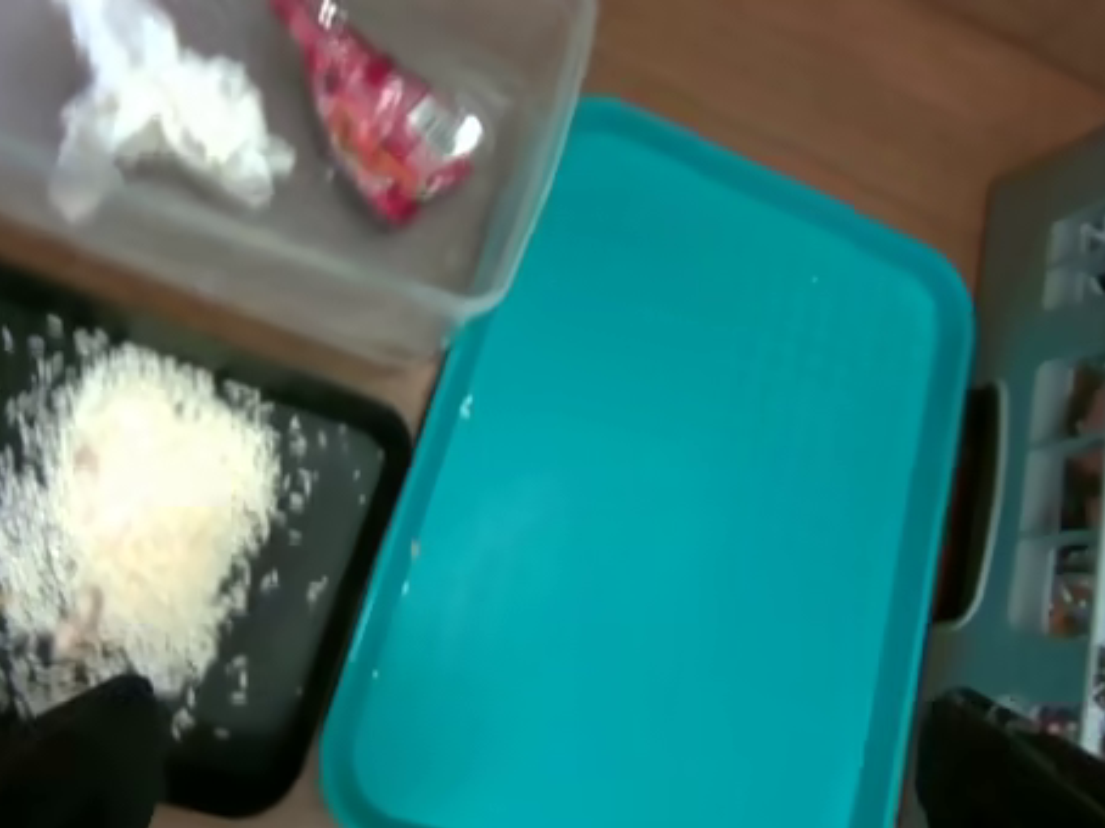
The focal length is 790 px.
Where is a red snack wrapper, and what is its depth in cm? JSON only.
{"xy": [405, 137], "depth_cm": 40.5}
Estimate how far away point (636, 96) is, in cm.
48.2
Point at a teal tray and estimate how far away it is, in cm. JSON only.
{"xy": [626, 690], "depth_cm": 41.0}
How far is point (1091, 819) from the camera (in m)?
0.067
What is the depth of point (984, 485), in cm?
47.6
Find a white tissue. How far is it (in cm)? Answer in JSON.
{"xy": [166, 105], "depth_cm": 35.4}
